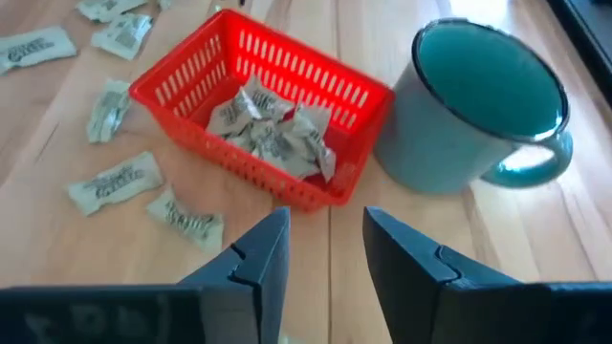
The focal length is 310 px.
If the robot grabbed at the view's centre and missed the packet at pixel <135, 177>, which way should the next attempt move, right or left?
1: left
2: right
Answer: 1
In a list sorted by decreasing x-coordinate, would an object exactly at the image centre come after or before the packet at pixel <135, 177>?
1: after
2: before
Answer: 2
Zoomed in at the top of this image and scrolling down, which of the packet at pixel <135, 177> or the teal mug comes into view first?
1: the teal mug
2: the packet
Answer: 1
